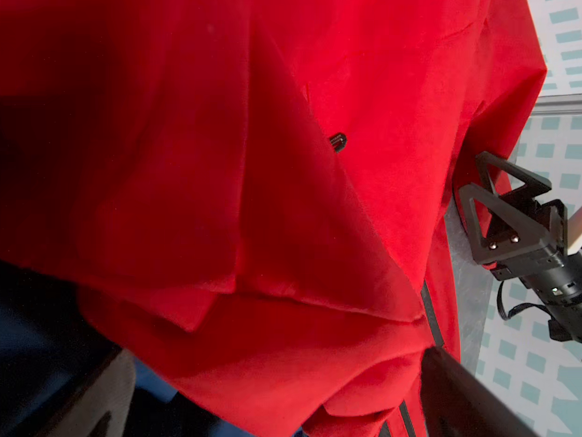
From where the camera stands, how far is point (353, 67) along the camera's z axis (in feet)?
0.519

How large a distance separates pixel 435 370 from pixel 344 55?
0.131 m

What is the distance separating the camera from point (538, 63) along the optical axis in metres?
0.308

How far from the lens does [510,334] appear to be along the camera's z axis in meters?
0.741

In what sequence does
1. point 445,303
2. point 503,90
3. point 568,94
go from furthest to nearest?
point 568,94, point 445,303, point 503,90

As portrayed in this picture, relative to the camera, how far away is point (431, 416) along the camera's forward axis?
0.099 m

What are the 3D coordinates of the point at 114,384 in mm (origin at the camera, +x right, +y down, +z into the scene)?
(-50, 43, 89)

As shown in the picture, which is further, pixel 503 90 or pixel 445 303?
pixel 445 303

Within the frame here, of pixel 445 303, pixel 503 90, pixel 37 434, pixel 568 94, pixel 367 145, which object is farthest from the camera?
pixel 568 94

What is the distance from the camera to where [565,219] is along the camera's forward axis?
0.348m

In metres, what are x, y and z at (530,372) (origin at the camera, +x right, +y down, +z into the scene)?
(0.498, 0.296, 0.715)

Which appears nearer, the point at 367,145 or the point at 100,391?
the point at 100,391

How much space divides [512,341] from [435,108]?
29.95 inches

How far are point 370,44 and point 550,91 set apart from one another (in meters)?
0.750

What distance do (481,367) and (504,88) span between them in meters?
0.666

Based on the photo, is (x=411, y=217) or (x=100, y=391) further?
(x=411, y=217)

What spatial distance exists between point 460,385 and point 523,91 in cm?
35.2

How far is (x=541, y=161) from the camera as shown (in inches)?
28.58

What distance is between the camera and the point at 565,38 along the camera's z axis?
501 mm

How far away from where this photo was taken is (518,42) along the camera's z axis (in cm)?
29.2

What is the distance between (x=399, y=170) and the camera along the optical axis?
18.6 centimetres

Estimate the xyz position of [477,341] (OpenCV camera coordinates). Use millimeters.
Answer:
(401, 245, 728)

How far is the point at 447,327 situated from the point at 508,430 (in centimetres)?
42.9
